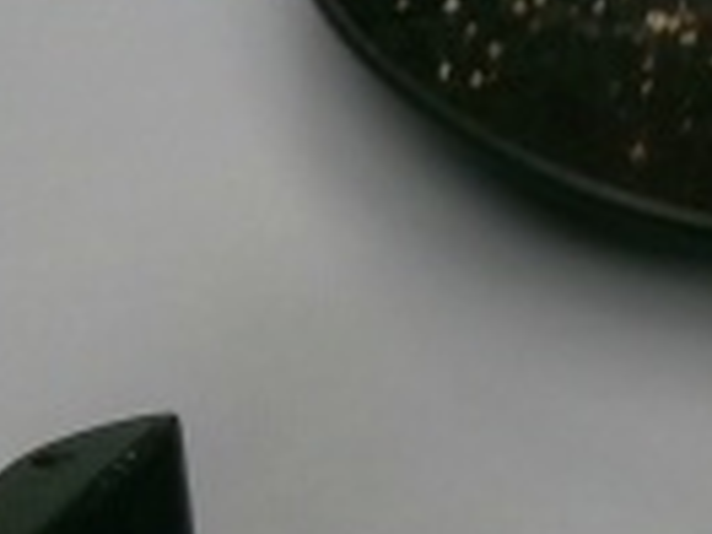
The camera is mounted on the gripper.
Find the distance between the surface at (234,504) and the camera. (Unit: metres)
0.170

From the camera, how far is the surface at (2,213), in metres?
0.215

What's the distance to the surface at (671,277) from the camera position, in metres?
0.185

How much distance separates the camera from the surface at (639,423), in metres?
0.169

Estimate how far from the lens the surface at (315,67) is. (Unit: metres)
0.230

